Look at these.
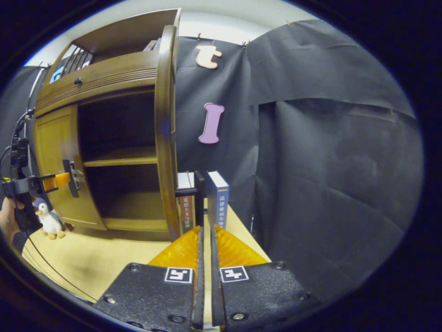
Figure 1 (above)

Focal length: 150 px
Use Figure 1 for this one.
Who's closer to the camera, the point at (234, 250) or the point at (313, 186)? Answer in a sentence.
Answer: Of the point at (234, 250) and the point at (313, 186), the camera is closer to the point at (234, 250).
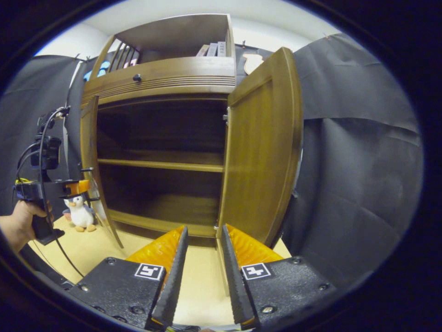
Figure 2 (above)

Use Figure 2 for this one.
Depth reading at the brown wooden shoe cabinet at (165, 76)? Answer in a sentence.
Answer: The z-distance from the camera to the brown wooden shoe cabinet at (165, 76) is 32.4 centimeters.
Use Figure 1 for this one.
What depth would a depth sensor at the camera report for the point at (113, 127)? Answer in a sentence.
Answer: Along the camera's viewing axis, the point at (113, 127) is 55.1 centimeters out.
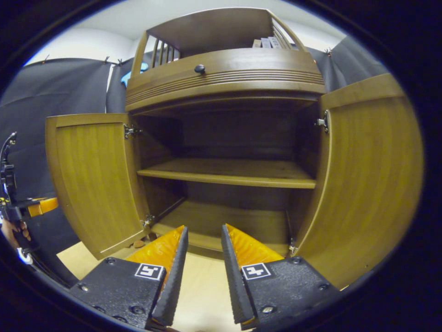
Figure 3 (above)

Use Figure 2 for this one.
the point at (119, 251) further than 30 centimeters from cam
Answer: yes
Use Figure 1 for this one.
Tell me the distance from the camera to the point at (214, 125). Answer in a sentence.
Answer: The distance from the camera to the point at (214, 125) is 99.5 centimeters.
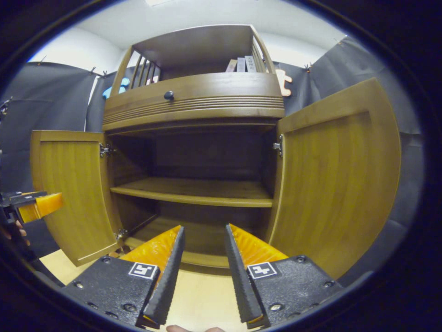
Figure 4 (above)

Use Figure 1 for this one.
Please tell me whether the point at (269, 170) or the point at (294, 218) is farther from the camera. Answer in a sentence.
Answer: Between the point at (269, 170) and the point at (294, 218), the greater distance from the camera belongs to the point at (269, 170).
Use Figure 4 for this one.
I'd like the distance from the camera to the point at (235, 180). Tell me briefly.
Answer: The depth of the point at (235, 180) is 59.0 centimeters.
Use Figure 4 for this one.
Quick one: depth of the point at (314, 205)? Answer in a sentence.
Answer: The point at (314, 205) has a depth from the camera of 18.7 centimeters.
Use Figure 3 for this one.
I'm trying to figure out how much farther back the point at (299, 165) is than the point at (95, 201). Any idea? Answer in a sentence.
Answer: Along the optical axis, the point at (299, 165) is offset behind the point at (95, 201) by 16.0 centimeters.
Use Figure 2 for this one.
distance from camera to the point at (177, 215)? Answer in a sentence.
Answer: The camera is separated from the point at (177, 215) by 61.1 centimeters.
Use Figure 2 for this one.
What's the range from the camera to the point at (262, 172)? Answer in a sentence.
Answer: From where the picture was taken, the point at (262, 172) is about 17.5 centimeters away.
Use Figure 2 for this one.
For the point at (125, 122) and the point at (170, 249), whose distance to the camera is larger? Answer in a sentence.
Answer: Of the pair the point at (125, 122) and the point at (170, 249), the one farther out is the point at (125, 122).
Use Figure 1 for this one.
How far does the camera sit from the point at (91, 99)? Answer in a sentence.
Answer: Relative to the camera, the point at (91, 99) sits at a depth of 25.3 centimeters.
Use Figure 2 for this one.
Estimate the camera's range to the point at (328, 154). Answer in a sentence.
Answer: The camera sees the point at (328, 154) at a depth of 63.6 centimeters.
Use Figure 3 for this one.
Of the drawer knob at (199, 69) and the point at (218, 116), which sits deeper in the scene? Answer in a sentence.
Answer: As for the drawer knob at (199, 69) and the point at (218, 116), the farther away is the point at (218, 116).
